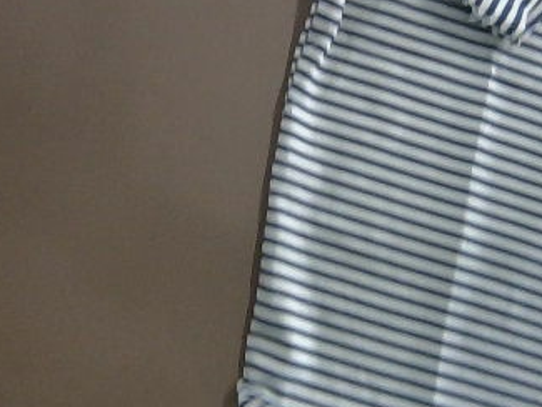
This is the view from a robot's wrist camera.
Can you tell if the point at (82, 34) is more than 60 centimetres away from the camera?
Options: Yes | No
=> No
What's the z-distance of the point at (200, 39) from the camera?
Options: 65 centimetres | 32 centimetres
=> 32 centimetres
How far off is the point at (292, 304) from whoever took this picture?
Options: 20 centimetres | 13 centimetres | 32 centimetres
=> 32 centimetres
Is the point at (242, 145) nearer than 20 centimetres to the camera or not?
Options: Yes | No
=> No
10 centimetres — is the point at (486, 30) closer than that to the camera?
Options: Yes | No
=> No
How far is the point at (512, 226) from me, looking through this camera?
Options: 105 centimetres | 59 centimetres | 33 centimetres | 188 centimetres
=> 33 centimetres
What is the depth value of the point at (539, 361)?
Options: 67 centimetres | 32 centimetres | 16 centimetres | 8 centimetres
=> 32 centimetres
